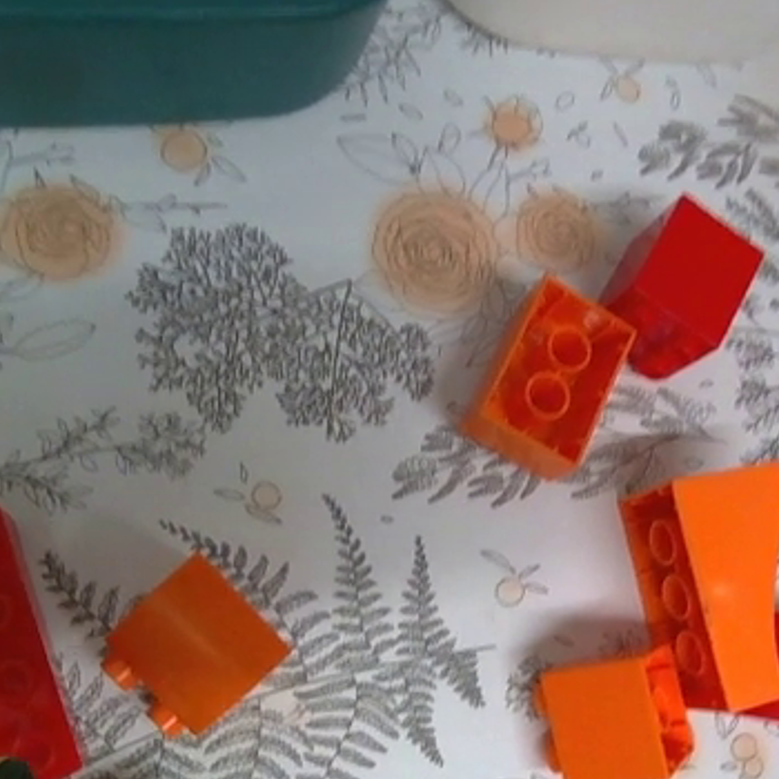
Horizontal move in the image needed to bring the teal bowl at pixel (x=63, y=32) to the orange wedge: right.
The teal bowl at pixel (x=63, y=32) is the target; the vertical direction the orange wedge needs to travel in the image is up.
